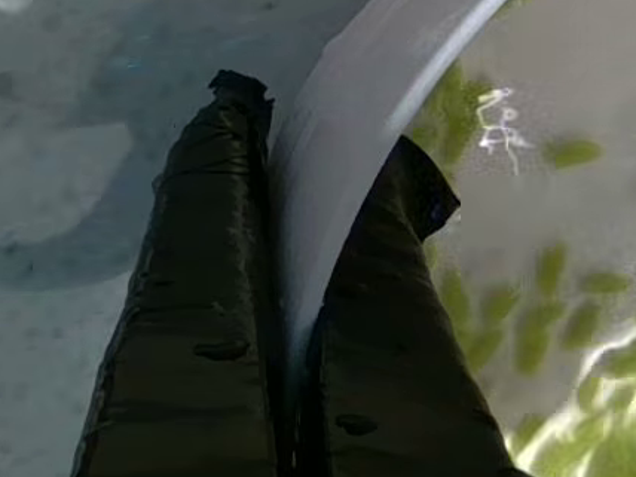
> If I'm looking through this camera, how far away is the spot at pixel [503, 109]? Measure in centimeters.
approximately 16.1 cm
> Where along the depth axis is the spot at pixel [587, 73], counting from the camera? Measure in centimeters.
approximately 16.3 cm
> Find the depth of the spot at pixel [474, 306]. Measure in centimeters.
approximately 17.1 cm
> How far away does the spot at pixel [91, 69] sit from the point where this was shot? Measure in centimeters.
approximately 15.9 cm
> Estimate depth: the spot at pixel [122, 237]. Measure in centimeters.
approximately 17.3 cm
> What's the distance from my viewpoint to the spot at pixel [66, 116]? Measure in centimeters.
approximately 16.1 cm
